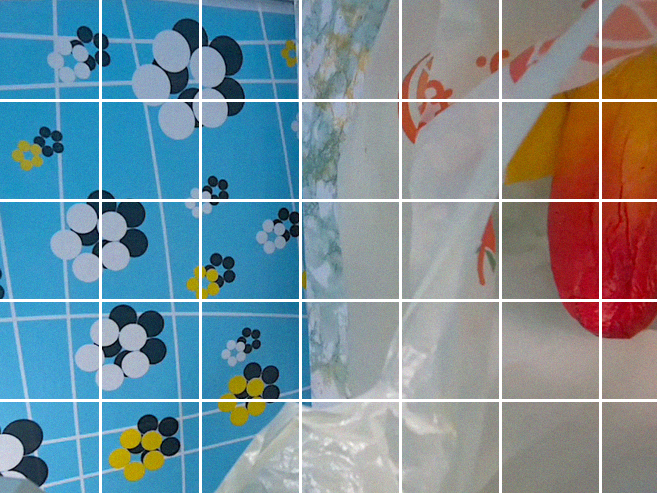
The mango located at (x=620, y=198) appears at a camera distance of 209 millimetres.
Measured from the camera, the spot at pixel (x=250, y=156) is 698 millimetres away.
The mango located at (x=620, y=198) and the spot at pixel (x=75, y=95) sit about 605 millimetres from each other.
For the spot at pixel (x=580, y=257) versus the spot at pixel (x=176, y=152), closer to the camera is the spot at pixel (x=580, y=257).
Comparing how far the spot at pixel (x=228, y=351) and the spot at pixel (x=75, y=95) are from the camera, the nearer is the spot at pixel (x=75, y=95).
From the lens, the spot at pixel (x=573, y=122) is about 228 millimetres away.
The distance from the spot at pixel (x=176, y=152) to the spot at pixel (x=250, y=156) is 102 millimetres.
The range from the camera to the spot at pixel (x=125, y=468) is 642 millimetres.
